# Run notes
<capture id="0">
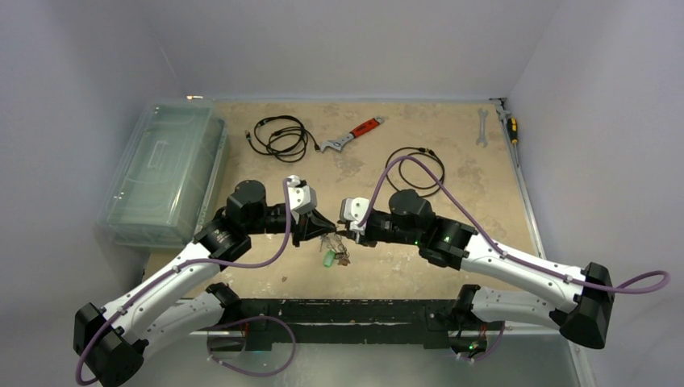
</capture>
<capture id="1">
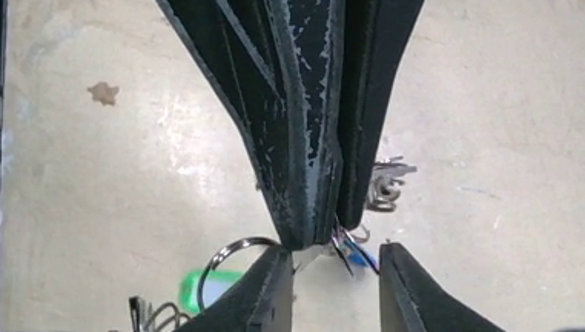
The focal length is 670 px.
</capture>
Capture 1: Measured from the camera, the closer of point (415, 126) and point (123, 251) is point (123, 251).
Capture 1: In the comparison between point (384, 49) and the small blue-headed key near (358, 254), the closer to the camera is point (384, 49).
